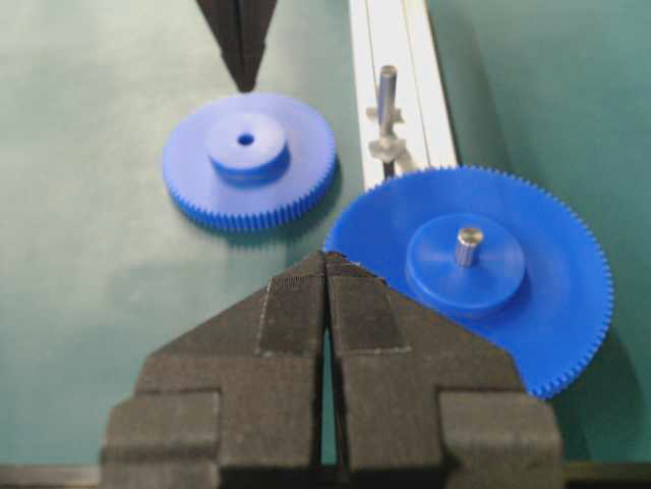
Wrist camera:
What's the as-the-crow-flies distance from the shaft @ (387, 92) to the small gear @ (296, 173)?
~3.2 in
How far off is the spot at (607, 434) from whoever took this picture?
~13.7 in
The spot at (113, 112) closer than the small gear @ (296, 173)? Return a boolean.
false
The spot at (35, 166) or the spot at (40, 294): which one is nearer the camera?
the spot at (40, 294)
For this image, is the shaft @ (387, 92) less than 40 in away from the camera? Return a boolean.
true
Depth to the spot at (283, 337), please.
~3.9 in
